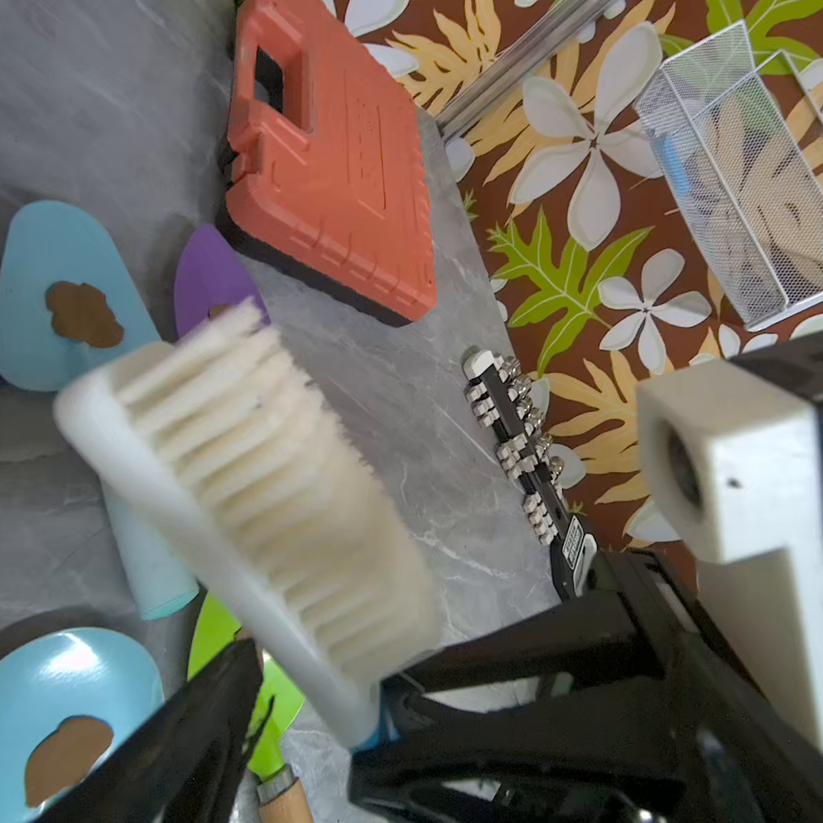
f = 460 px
Q1. Suppose the image were accidentally flipped top-to-bottom. On which side of centre would the brown soil blob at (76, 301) then be, right or left?
Options: left | right
A1. left

Q2. If this photo were printed and then turned round through a half circle, which side would the brown soil blob be on, left or right?
Options: left | right
A2. right

